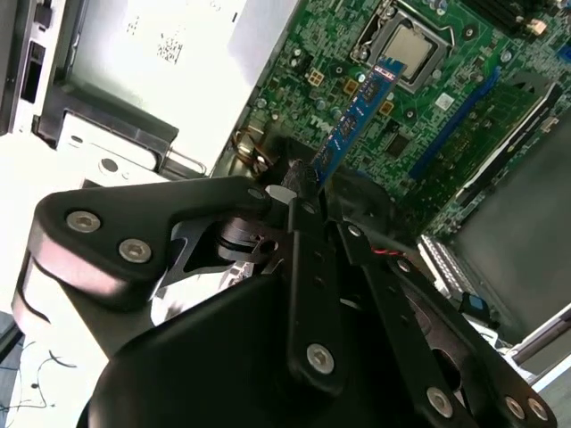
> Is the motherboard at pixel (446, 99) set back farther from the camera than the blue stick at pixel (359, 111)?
yes
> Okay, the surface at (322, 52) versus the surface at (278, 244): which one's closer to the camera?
surface at (278, 244)
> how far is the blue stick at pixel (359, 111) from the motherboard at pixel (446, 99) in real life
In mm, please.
199
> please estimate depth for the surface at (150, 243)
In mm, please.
78
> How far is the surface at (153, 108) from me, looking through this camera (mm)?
168
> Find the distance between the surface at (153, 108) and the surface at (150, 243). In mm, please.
111
